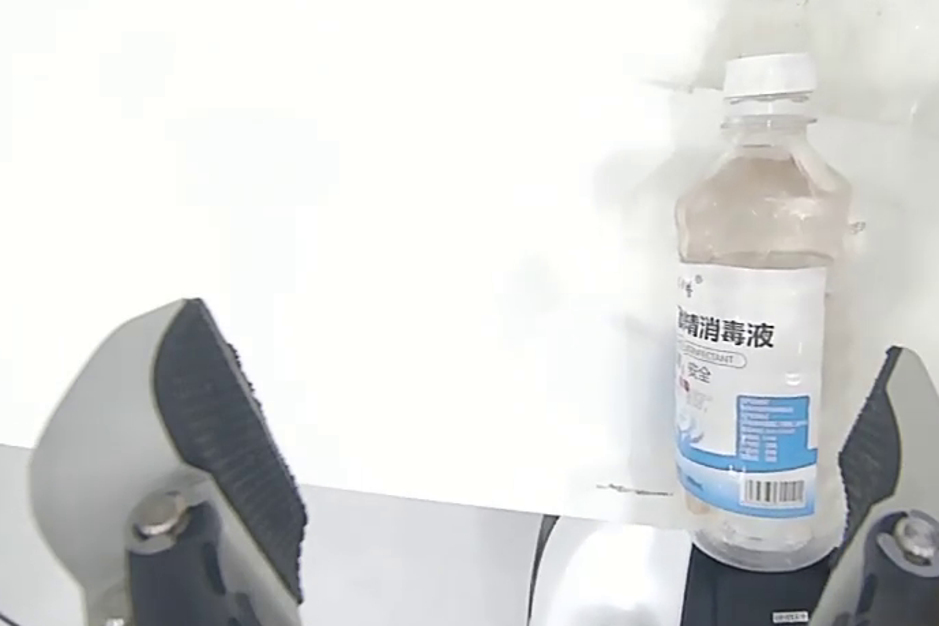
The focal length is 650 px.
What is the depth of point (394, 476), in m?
0.31
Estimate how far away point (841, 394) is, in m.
0.28
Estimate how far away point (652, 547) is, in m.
0.64
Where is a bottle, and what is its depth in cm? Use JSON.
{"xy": [763, 227], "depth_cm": 20.6}
